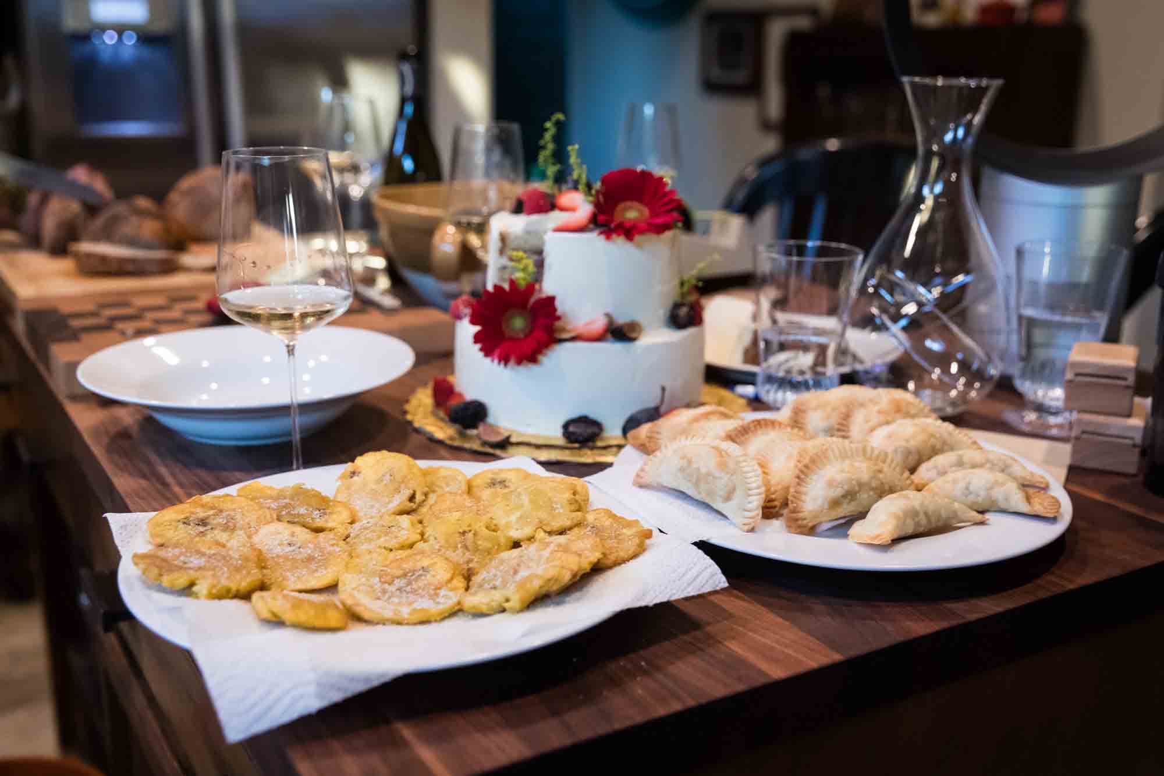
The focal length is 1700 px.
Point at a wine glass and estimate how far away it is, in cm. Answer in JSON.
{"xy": [280, 250], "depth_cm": 107.4}
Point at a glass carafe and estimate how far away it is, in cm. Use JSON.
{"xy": [939, 257], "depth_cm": 131.8}
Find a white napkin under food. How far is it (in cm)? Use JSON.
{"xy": [380, 655], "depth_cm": 86.8}
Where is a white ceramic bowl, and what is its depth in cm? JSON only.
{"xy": [244, 379], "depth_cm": 131.7}
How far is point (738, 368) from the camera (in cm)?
138.6
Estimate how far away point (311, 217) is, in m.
1.081
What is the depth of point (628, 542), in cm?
96.6
